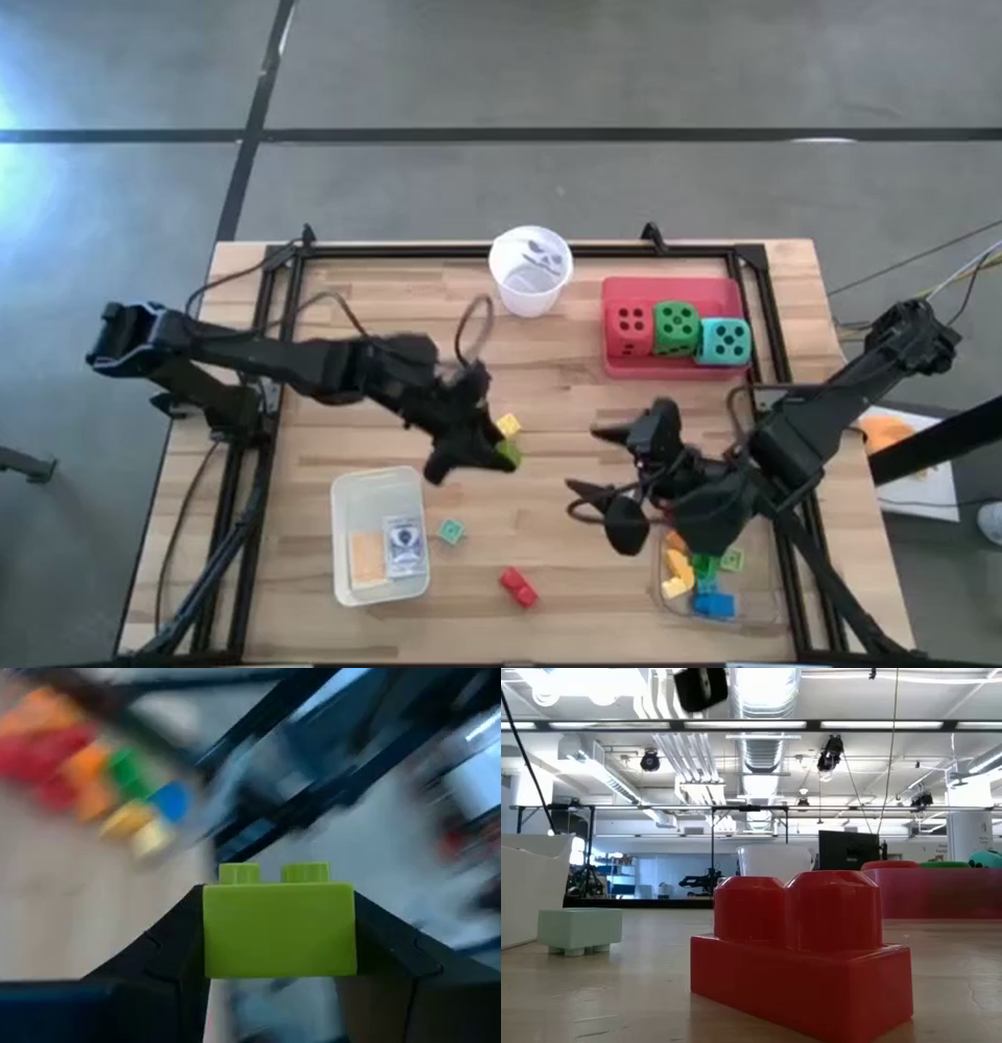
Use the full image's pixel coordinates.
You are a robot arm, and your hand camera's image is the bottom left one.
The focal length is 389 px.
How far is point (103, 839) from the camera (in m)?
0.430
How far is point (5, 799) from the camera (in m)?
0.368
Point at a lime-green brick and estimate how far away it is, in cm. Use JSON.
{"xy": [281, 929], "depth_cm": 7.9}
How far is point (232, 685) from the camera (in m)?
0.530
